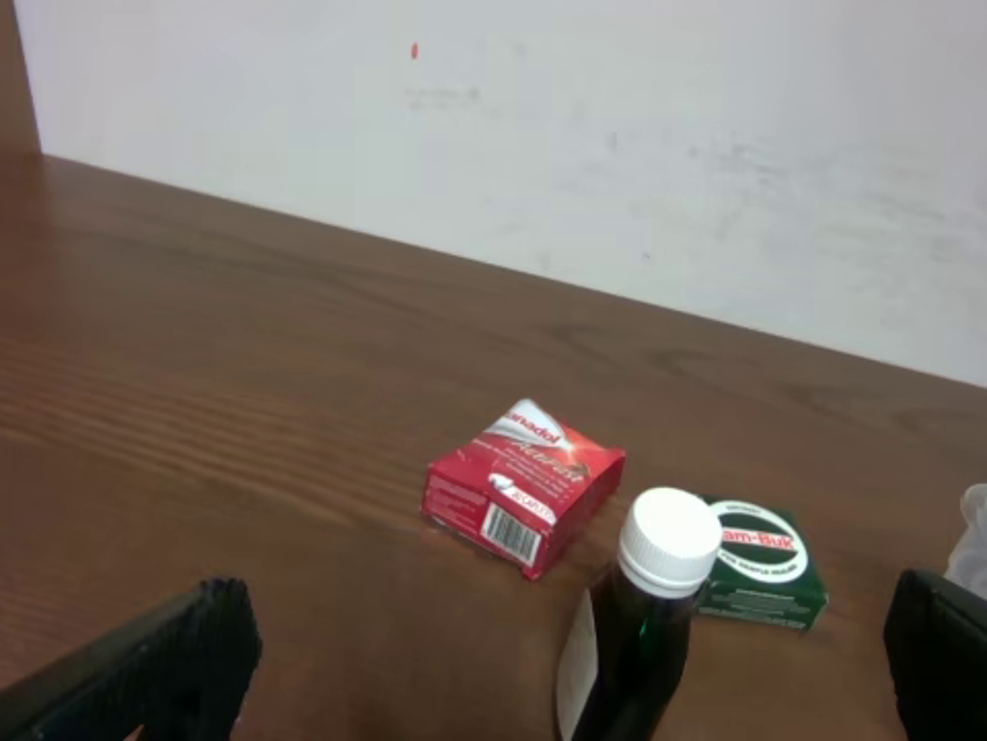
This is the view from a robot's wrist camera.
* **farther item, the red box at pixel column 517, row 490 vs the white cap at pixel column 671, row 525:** the red box
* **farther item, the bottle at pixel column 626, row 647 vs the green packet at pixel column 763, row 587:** the green packet
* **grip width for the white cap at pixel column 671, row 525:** 1.1 inches
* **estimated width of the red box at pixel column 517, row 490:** 2.7 inches
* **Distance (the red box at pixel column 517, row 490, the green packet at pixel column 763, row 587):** 4.9 inches
